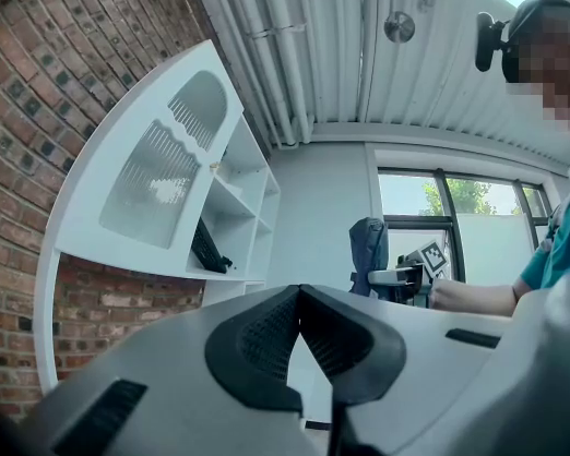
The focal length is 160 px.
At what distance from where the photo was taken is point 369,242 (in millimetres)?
309

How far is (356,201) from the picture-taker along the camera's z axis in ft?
4.529

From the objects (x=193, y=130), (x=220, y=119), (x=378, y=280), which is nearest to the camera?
(x=378, y=280)

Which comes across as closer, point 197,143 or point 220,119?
point 197,143

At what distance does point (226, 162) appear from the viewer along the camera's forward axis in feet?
2.975

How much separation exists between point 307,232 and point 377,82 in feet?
5.131

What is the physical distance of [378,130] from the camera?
4.706ft

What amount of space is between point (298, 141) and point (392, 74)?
1.121m

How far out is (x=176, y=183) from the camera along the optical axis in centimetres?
35.6

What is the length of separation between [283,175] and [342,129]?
0.841 metres

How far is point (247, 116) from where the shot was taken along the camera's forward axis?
46.52 inches

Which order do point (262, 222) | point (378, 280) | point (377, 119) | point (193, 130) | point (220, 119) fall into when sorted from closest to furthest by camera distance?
point (378, 280)
point (193, 130)
point (220, 119)
point (262, 222)
point (377, 119)

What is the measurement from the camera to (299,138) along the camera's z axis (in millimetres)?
1493

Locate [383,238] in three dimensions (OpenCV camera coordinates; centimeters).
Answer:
(19.9, 2.5, 30.3)

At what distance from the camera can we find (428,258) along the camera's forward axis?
269mm

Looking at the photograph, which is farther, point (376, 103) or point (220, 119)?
point (376, 103)

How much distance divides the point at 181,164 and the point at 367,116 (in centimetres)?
190.4

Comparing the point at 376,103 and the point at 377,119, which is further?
the point at 377,119

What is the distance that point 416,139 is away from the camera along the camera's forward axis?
1321mm

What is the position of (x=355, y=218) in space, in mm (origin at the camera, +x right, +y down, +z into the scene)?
(603, -72, 1336)

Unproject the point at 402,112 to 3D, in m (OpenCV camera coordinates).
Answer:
(1.263, -1.224, 1.265)

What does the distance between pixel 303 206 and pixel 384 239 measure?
1.186 m

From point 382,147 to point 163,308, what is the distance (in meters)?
2.210
